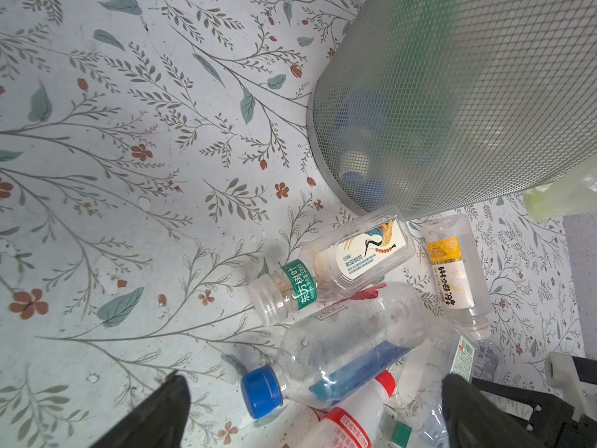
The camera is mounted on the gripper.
**Question:** Suppose the photo is turned upside down. Does the blue-capped bottle at [345, 343] end up nearer the top than the white-capped bottle at [361, 250]?
**Answer:** yes

**Question:** In the camera's view, which way, left or right, should the white-capped bottle at [361, 250] be pushed to move it toward the gripper?
**Answer:** left

**Question:** After mirroring the image top-to-bottom, on which side of the gripper, left or right, would the white-capped bottle at [361, 250] sit?
**Answer:** right

